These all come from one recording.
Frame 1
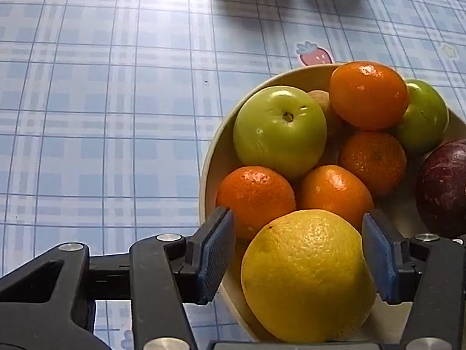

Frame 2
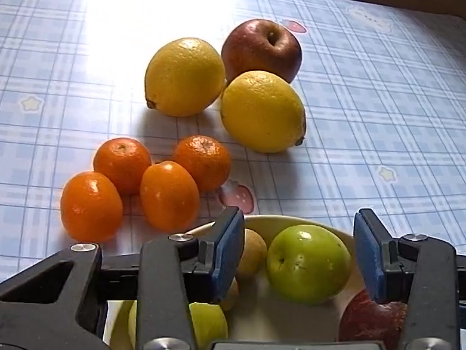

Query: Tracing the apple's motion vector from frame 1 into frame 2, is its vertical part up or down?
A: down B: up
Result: A
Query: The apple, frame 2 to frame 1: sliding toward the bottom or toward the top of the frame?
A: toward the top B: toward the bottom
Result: A
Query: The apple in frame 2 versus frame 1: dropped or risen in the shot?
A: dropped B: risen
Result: A
